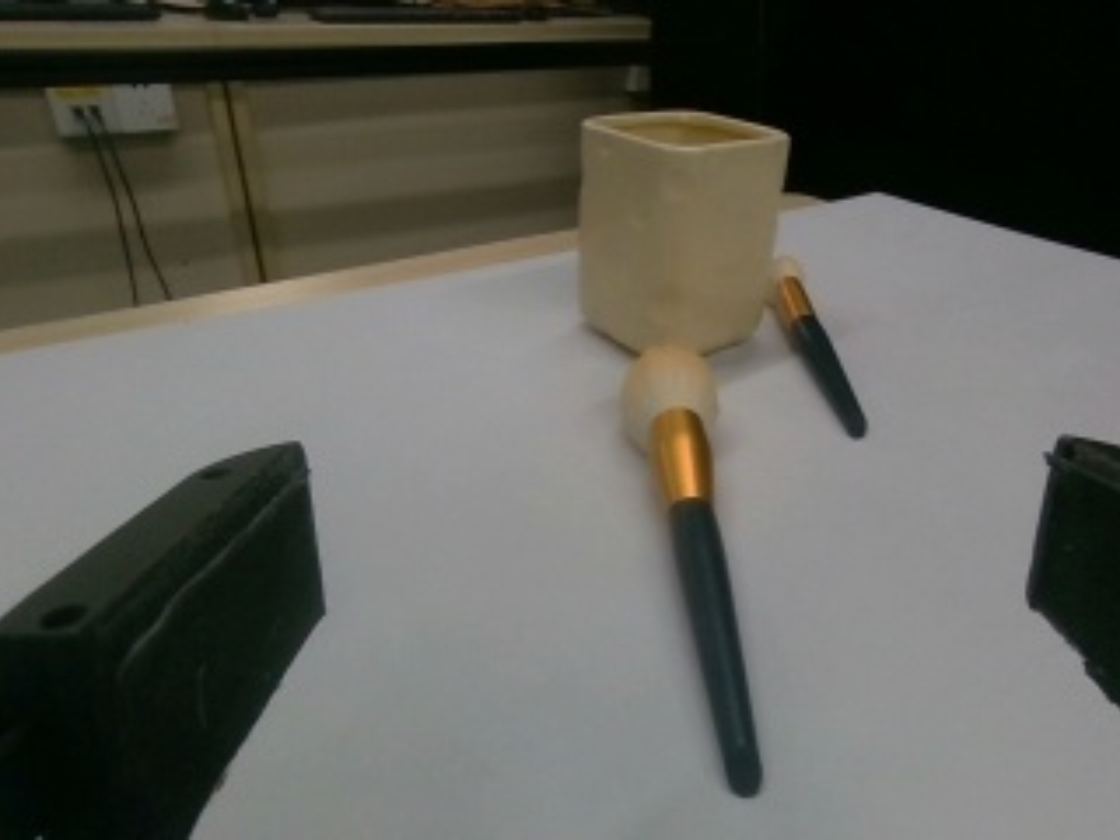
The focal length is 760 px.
Can you tell whether the gold ferrule @ <677, 432> is broader than 0.0099 m?
1) Yes
2) No
1
